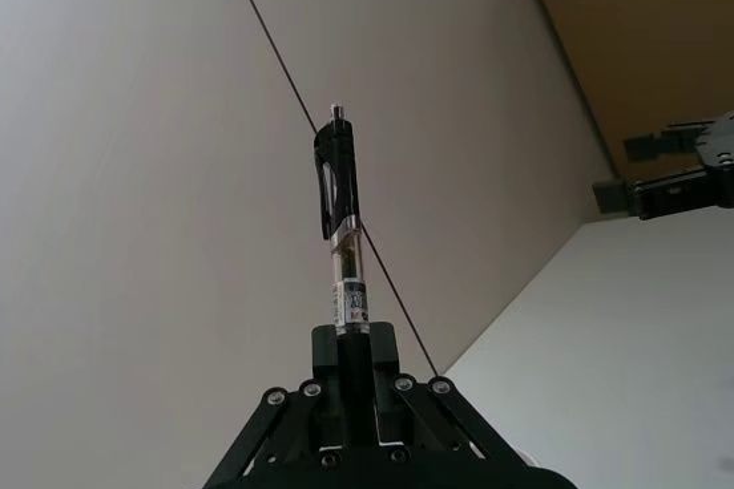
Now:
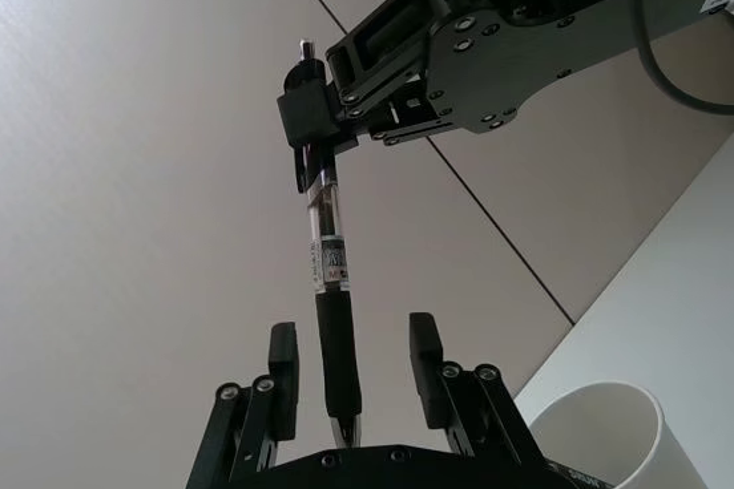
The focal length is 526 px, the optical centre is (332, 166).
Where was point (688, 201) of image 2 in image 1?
[544, 278]
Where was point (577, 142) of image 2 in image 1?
[465, 209]
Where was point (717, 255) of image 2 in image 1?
[567, 331]
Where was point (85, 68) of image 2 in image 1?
out of view
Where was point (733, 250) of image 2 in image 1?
[580, 328]
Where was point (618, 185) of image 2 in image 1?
[492, 254]
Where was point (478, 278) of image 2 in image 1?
hidden
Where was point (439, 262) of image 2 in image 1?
[329, 303]
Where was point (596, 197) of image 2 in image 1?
[473, 262]
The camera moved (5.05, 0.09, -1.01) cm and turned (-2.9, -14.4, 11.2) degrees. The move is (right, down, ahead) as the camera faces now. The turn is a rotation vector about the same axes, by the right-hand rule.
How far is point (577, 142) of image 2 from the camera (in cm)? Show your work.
Match in image 1: (465, 209)
Lens distortion: small
Corrected for the turn = (465, 209) rotated by (2.9, 14.4, -11.2) degrees = (621, 142)
Shift in x = 621 − 577 = 44 px
Pixels from centre = 621 − 332 = 289 px
Depth = (focal length × move right − pixels from centre × move ahead) / shift = (526 × 5.05 − 289 × (-1.01)) / 44 = (2656.3 − (-291.89)) / 44 = 2948.19 / 44 = 67.0 cm
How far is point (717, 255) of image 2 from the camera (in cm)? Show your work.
Match in image 1: (567, 331)
Lens distortion: small
Corrected for the turn = (567, 331) rotated by (2.9, 14.4, -11.2) degrees = (776, 258)
Shift in x = 776 − 717 = 59 px
Pixels from centre = 776 − 332 = 444 px
Depth = (focal length × move right − pixels from centre × move ahead) / shift = (526 × 5.05 − 444 × (-1.01)) / 59 = (2656.3 − (-448.44)) / 59 = 3104.74 / 59 = 52.6 cm
